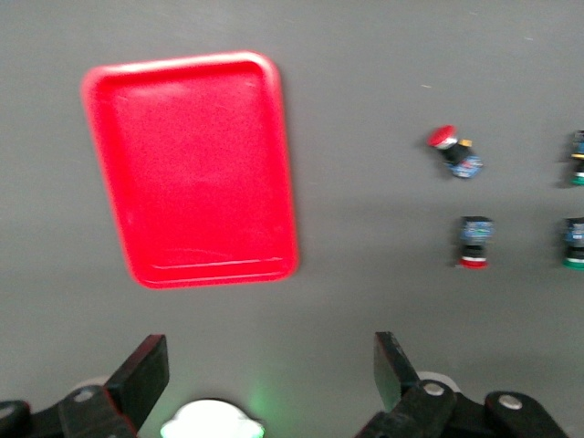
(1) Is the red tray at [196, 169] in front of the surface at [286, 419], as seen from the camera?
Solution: Yes.
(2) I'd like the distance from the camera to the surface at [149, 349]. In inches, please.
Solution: 5.3 in.
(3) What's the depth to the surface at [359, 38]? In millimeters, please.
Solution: 477 mm.
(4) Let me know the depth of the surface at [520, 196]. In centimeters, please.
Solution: 54.0 cm.
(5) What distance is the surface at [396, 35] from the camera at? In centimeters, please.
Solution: 47.5 cm.
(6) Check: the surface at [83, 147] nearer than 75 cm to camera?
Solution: Yes.
